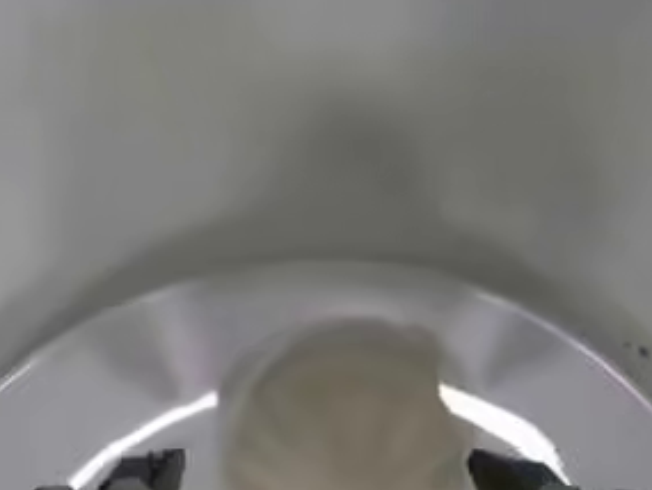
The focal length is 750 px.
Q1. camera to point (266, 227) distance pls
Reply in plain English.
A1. The camera's distance to point (266, 227) comes out to 0.264 m.

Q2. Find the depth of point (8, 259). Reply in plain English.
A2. Point (8, 259) appears at a camera distance of 0.250 m.

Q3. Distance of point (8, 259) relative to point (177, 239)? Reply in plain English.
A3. The distance from point (177, 239) to point (8, 259) is 0.058 m.

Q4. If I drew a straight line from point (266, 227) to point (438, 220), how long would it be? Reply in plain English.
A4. The segment joining point (266, 227) and point (438, 220) has a length of 0.062 m.

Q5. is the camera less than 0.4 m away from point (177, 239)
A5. yes

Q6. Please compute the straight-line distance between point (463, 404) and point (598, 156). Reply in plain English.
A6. The Euclidean distance from point (463, 404) to point (598, 156) measures 0.107 m.

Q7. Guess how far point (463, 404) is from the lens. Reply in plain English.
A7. The depth of point (463, 404) is 0.255 m.

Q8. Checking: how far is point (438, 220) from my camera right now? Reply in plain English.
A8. Point (438, 220) sits 0.274 m from the camera.

